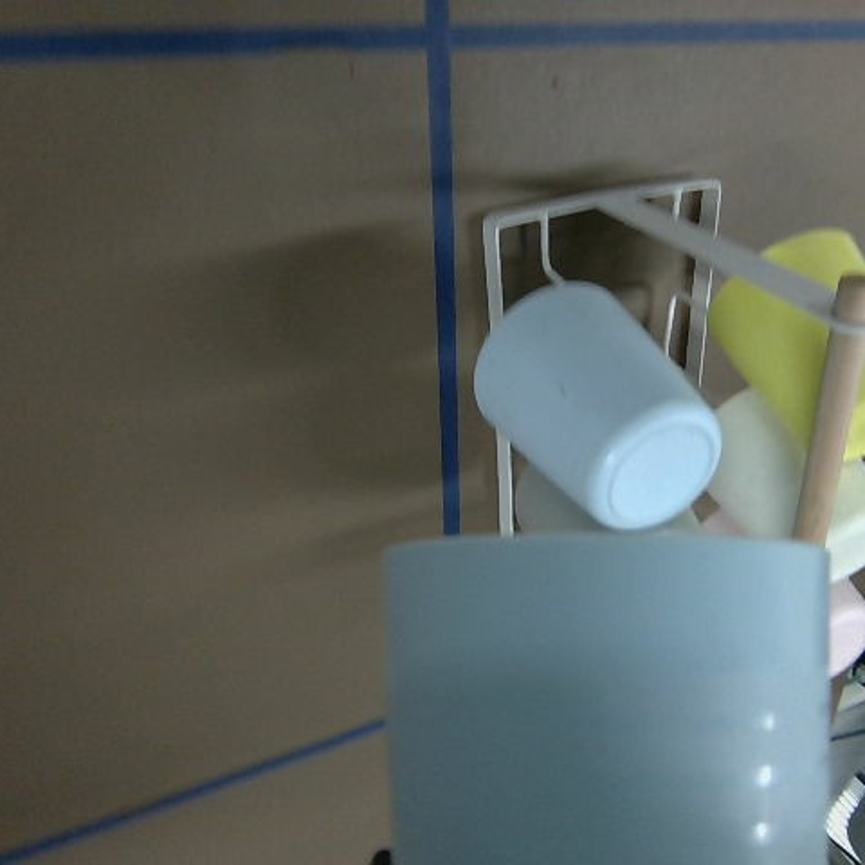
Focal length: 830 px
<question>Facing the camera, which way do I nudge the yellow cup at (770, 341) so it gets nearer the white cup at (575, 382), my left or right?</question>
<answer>right</answer>
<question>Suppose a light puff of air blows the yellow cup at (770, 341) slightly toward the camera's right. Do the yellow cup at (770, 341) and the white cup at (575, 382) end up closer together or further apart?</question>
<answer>further apart</answer>
